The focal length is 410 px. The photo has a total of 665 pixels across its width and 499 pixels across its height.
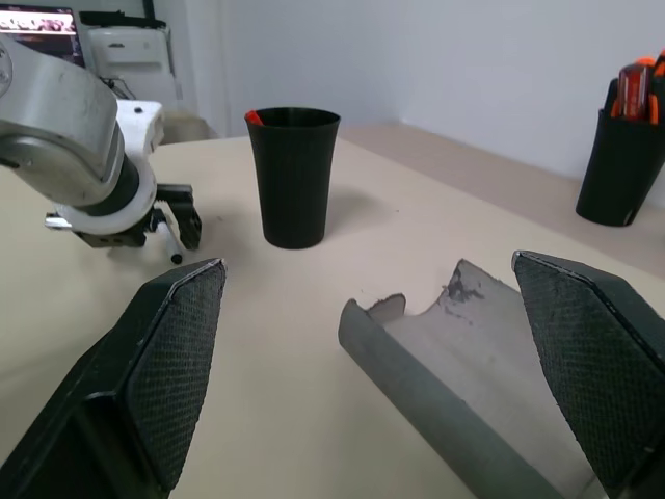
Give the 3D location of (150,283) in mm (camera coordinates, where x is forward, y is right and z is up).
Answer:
(76, -33, -6)

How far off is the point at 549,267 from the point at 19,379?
0.932ft

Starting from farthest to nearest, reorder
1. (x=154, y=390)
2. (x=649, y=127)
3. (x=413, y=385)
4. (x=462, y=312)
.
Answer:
(x=649, y=127), (x=462, y=312), (x=413, y=385), (x=154, y=390)

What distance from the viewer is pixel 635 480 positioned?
0.062 metres

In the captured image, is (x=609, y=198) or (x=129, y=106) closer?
(x=129, y=106)

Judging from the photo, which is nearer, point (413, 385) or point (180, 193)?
point (413, 385)

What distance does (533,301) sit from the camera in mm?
91

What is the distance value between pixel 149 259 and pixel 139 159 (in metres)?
0.104

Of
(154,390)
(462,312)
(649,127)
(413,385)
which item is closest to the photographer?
(154,390)

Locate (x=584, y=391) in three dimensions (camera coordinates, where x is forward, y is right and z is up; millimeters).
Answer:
(73, 46, -25)

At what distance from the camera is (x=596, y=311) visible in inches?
2.74

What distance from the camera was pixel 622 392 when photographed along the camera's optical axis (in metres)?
0.063

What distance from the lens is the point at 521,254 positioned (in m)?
0.097

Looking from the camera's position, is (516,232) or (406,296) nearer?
(406,296)

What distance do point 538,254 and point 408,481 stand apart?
14.7cm

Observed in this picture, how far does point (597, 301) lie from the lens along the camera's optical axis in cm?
7.0

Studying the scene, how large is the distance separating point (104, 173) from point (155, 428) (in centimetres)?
21.4

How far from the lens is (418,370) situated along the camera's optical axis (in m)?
0.212

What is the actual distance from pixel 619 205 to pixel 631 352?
47.6cm

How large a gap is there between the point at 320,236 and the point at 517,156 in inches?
16.53

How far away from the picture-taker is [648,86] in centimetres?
41.1

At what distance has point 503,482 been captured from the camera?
6.95 inches

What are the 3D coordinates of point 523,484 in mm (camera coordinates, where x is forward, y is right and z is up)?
(169, 81, -98)
